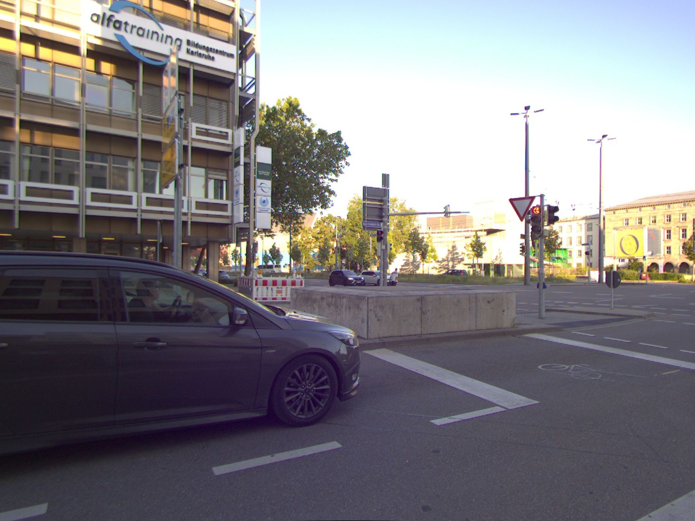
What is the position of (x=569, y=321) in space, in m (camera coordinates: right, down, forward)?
(5.64, 1.48, 10.80)

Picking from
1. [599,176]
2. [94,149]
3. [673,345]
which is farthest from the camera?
[599,176]

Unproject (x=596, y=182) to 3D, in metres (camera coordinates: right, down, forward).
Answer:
(25.63, -7.76, 43.80)

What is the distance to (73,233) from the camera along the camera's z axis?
24081mm

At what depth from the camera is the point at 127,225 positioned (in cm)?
2295

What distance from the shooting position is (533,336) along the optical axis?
8.43m

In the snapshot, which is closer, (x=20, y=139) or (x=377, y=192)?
(x=20, y=139)

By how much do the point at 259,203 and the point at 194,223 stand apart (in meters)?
4.58

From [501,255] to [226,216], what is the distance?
63446mm

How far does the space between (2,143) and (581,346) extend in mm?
26105

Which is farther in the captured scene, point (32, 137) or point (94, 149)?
point (94, 149)

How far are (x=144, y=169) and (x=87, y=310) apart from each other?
88.2 feet

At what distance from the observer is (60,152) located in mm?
23035

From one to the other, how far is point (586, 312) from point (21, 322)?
13.9 m

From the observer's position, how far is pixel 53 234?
88.2ft

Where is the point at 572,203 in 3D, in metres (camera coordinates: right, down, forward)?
(21.58, -5.21, 40.87)

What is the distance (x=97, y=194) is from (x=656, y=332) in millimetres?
23983

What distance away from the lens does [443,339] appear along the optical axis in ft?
26.1

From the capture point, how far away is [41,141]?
2089cm

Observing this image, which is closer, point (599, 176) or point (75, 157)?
point (75, 157)

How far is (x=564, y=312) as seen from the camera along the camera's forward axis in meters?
13.1

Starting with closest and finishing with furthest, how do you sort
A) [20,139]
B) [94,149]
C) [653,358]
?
[653,358] < [20,139] < [94,149]

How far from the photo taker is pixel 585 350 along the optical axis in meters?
7.25
